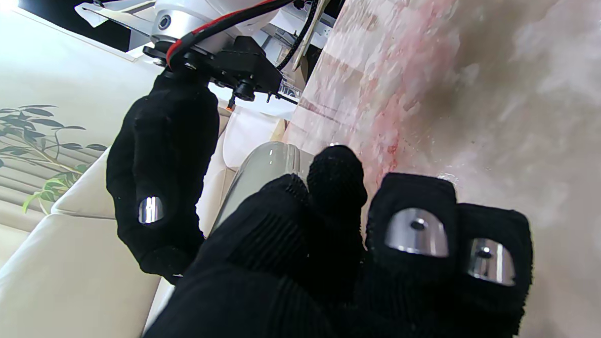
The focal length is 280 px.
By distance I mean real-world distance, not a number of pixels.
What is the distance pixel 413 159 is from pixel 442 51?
9.2cm

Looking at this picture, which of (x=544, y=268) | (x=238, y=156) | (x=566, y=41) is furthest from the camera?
(x=238, y=156)

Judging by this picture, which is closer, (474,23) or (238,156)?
(474,23)

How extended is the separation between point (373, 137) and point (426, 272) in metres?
0.211

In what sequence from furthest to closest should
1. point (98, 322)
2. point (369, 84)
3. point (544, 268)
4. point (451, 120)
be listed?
point (98, 322)
point (369, 84)
point (451, 120)
point (544, 268)

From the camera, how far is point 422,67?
234 mm

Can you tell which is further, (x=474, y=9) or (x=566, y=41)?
(x=474, y=9)

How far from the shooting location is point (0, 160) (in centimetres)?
56.0

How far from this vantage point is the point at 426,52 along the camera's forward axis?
23.5 cm

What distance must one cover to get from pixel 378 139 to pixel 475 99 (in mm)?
103

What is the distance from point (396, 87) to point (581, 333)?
225 millimetres

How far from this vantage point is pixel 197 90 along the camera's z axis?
8.36 inches

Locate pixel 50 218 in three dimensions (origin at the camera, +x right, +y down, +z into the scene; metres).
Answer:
(-0.454, 0.091, 0.516)

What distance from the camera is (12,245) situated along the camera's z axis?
1.510 ft

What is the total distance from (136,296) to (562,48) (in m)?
0.618

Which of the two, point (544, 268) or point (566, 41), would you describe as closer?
point (544, 268)

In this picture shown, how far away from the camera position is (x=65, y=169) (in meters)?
0.613

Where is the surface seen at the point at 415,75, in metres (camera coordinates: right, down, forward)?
(0.101, -0.082, 0.240)

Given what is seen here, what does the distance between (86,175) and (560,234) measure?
2.510ft

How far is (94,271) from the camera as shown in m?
0.488

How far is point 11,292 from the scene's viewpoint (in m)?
0.412

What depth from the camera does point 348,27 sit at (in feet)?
1.780

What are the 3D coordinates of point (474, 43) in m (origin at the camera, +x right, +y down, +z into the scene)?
(0.118, -0.085, 0.182)
